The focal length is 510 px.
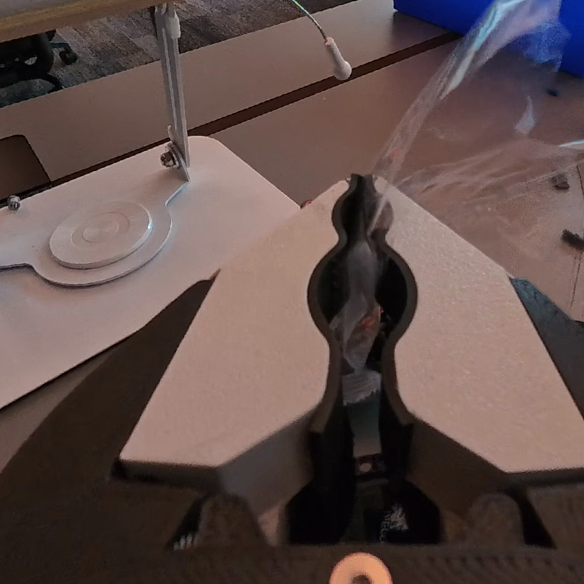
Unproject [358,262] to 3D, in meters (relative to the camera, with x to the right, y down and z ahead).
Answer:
(0.016, -0.007, 0.115)

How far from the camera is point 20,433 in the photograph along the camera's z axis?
270mm

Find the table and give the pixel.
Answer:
(349, 88)

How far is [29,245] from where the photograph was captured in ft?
1.156

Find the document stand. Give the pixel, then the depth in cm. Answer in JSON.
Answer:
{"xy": [74, 285], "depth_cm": 32.3}

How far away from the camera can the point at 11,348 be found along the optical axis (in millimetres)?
301

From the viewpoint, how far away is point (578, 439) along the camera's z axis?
0.065 m

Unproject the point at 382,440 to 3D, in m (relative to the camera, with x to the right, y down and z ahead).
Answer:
(0.015, 0.023, 0.082)

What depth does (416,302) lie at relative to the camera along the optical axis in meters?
0.088

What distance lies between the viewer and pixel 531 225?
188mm

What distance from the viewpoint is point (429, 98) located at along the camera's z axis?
1.409 ft

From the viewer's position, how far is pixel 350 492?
0.223m
